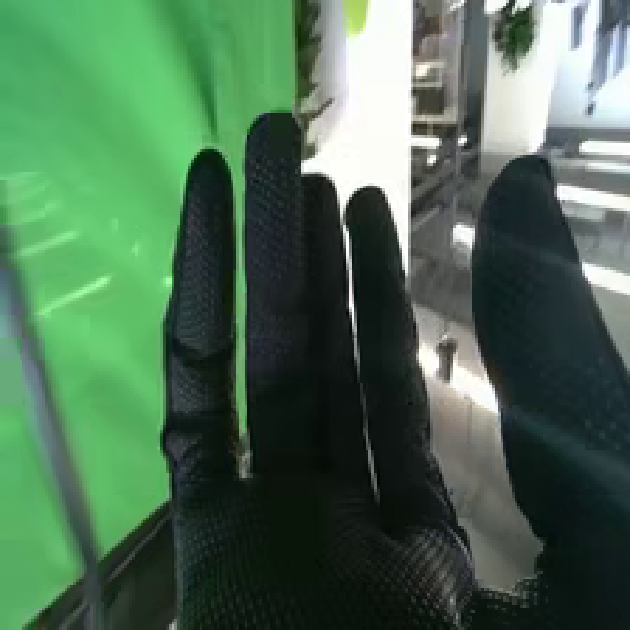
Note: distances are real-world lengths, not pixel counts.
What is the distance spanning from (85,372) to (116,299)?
0.504 feet

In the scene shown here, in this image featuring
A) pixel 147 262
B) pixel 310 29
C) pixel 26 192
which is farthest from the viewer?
pixel 310 29

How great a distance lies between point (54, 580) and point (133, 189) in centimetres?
74.2

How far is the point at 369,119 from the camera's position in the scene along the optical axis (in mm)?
2897

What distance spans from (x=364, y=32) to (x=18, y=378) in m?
2.634

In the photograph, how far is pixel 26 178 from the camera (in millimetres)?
816

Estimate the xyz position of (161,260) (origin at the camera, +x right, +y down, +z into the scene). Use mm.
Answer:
(-540, -103, 1092)

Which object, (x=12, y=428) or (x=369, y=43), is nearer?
(x=12, y=428)

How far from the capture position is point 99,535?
109.0 cm

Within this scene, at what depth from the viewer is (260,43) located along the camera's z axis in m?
1.169

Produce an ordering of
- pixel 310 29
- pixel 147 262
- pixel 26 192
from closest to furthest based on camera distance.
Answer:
pixel 26 192, pixel 147 262, pixel 310 29

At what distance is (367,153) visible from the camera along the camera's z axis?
115.55 inches

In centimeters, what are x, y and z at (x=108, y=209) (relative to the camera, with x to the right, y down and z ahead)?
(-63.7, -17.7, 95.7)

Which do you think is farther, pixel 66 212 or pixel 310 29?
pixel 310 29

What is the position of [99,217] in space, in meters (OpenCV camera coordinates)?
(-0.654, -0.160, 0.944)

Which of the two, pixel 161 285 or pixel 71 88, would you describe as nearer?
pixel 71 88

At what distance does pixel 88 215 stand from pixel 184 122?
0.329 meters

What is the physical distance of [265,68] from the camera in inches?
47.10

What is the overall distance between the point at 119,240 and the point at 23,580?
2.076 feet

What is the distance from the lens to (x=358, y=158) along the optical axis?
2891mm

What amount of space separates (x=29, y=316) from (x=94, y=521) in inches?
17.55

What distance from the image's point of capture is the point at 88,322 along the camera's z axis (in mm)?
963

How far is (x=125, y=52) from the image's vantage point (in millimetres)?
921
